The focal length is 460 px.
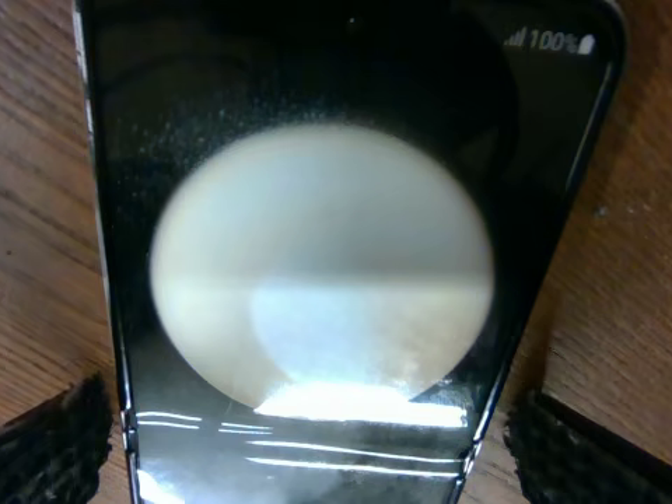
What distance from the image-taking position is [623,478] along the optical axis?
66 millimetres

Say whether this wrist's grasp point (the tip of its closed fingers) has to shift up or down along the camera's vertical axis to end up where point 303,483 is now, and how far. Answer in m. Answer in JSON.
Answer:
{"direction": "down", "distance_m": 0.018}

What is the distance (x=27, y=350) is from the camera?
0.305 ft

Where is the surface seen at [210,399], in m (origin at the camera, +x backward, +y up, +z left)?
(-0.090, -0.030, 0.025)

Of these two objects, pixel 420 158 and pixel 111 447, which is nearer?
pixel 420 158

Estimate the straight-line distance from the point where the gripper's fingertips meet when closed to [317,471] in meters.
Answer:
0.014

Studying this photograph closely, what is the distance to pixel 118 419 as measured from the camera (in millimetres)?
100

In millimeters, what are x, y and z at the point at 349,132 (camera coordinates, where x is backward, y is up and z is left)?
(-69, 18, -2)

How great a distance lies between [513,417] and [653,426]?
0.034 meters

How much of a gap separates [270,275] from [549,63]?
5.3 centimetres

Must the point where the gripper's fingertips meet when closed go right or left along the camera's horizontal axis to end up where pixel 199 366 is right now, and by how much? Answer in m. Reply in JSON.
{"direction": "left", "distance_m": 0.022}

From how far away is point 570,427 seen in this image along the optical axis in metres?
0.080

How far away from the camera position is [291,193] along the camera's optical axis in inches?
2.83

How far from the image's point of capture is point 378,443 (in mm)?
95

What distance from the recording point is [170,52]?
6.5 cm

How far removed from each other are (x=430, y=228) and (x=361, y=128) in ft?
0.065

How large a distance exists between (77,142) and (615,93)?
0.285ft

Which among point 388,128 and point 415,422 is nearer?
point 388,128

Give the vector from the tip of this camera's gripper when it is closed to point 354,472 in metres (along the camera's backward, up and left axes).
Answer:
(-0.004, -0.014, -0.008)

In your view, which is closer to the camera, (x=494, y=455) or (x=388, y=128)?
(x=388, y=128)

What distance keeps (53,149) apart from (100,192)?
12 millimetres

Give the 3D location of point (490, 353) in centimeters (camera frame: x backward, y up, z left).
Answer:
(-8.7, -1.9, -2.9)

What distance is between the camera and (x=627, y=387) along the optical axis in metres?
0.101

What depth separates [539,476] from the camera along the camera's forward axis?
0.090 metres

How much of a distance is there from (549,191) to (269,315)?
5.1 centimetres
